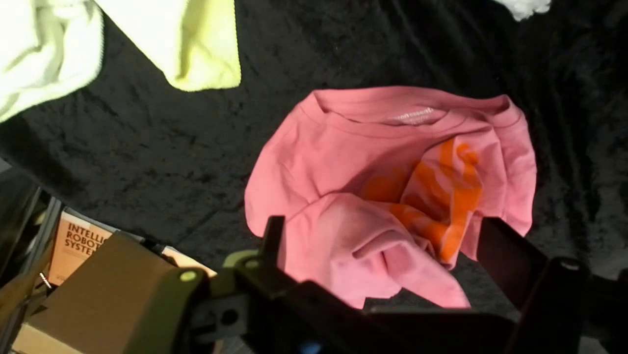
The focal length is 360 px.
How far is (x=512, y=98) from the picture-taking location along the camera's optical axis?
0.279m

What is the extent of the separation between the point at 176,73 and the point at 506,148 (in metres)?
0.252

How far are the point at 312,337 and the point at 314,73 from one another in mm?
238

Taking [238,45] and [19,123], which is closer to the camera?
[238,45]

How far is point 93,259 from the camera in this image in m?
0.753

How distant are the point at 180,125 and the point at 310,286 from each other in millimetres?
267

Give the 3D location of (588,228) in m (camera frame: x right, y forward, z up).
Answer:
(0.242, 0.320, -0.044)

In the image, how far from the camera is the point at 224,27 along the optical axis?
273 millimetres

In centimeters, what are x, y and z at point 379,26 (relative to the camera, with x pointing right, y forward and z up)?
(4.7, 26.8, 11.3)

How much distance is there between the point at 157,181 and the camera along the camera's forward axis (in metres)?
0.351

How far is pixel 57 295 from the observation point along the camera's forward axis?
2.144 feet

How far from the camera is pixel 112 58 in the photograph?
0.989ft

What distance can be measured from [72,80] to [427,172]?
0.307 m

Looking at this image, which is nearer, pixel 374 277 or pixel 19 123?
pixel 374 277

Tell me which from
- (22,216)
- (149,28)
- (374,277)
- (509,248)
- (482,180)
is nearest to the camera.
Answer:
(509,248)

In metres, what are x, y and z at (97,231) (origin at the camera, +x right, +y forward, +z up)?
(-0.521, 0.862, -0.126)

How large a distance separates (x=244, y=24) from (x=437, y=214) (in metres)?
0.211

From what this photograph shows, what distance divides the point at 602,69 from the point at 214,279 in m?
0.304

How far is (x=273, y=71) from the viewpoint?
0.291 metres

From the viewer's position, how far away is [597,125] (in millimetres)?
280

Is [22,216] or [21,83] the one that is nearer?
[21,83]

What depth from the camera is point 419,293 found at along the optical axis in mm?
260

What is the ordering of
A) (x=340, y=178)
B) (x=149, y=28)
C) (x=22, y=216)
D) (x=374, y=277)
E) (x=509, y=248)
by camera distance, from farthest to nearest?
(x=22, y=216) > (x=340, y=178) > (x=374, y=277) > (x=149, y=28) > (x=509, y=248)
